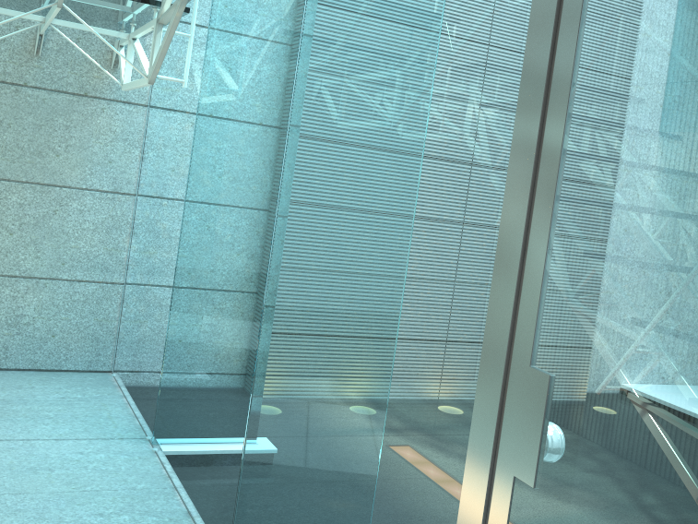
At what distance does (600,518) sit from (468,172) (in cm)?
53

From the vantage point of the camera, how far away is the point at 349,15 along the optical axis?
1693 mm

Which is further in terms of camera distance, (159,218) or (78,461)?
(159,218)

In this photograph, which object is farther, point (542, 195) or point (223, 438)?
point (223, 438)

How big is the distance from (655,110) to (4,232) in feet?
10.4

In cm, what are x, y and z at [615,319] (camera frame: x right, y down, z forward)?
(30, 7, 92)

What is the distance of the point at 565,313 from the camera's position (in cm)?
100

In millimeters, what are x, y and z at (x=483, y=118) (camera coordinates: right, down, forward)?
(201, -214, 1204)

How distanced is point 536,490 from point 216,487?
1.35 metres

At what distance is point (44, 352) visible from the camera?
3.64m

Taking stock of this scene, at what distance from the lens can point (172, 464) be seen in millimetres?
2638

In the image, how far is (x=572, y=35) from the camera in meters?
1.02

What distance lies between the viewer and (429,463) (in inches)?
50.0

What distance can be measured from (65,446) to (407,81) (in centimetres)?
196

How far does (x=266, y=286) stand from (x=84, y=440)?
1254mm

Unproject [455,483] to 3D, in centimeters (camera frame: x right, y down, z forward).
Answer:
(15, 32, 120)

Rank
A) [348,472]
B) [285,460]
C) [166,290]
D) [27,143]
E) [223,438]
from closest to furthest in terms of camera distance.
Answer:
1. [348,472]
2. [285,460]
3. [223,438]
4. [166,290]
5. [27,143]

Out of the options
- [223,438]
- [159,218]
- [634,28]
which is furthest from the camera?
[159,218]

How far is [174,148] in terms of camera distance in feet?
10.1

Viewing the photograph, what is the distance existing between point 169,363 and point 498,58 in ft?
6.36

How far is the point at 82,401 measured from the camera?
3.30m

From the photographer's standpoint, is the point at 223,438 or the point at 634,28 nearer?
the point at 634,28

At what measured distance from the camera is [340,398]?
1.57 metres
